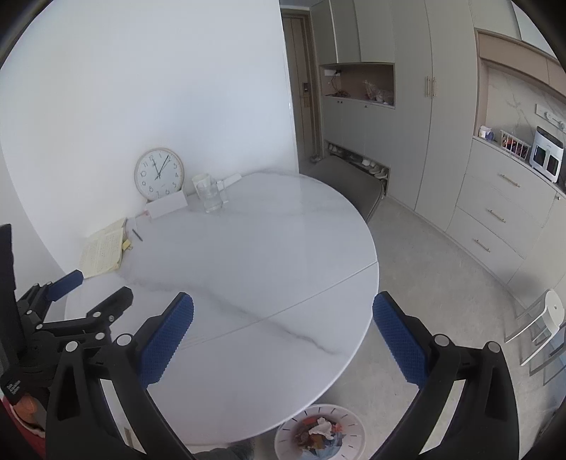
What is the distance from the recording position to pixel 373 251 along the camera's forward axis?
1.968ft

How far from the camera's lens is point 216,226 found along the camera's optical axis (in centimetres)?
78.6

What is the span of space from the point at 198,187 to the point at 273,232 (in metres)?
0.36

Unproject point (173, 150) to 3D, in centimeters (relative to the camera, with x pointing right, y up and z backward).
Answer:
(-50.8, 38.3, -87.1)

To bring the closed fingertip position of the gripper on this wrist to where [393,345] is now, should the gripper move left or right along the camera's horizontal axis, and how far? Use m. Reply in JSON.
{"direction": "right", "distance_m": 0.050}

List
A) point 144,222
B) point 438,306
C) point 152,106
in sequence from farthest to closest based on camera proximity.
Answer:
1. point 438,306
2. point 144,222
3. point 152,106

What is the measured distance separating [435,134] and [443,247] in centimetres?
94.8

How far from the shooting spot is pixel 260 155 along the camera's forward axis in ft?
3.61

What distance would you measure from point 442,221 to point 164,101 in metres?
2.16

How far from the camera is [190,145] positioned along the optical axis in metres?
0.90

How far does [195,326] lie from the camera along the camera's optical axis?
47.3cm

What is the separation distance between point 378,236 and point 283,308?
146.3 centimetres

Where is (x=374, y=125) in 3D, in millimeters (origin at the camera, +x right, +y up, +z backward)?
(937, 1100, -1897)

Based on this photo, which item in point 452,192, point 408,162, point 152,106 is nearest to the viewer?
point 152,106

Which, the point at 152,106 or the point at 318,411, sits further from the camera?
the point at 152,106

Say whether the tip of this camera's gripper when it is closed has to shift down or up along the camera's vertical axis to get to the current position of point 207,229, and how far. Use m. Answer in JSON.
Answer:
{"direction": "up", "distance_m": 0.050}

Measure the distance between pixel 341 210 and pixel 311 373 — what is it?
56.4cm

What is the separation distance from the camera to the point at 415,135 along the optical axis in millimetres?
1496

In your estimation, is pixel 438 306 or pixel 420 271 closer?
pixel 438 306

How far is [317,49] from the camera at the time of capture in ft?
6.55

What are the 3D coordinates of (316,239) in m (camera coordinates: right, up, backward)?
(0.106, -0.019, -0.671)

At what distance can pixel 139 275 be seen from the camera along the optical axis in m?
0.62

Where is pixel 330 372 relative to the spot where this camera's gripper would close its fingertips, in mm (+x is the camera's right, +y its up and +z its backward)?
(94, -240, -233)

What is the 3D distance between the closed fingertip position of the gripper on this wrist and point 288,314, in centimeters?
38.5

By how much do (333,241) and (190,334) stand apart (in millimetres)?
482

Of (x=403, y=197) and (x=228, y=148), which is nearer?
(x=228, y=148)

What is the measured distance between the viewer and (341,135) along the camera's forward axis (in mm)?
2464
